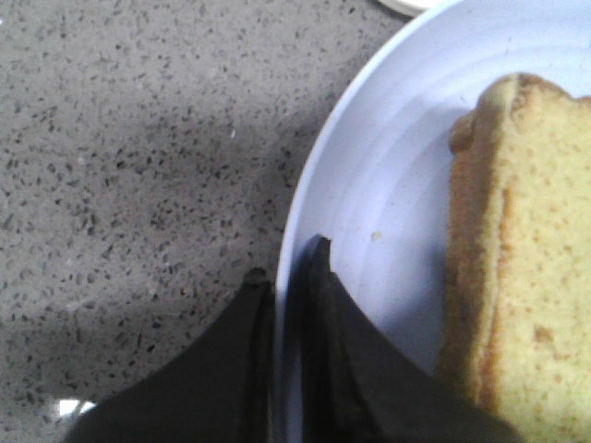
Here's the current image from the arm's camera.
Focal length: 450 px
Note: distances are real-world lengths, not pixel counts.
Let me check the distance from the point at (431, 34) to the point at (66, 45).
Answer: Around 11.9 cm, point to point.
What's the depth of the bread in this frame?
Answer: Somewhere near 13.0 cm.
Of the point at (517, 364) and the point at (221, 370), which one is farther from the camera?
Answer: the point at (517, 364)
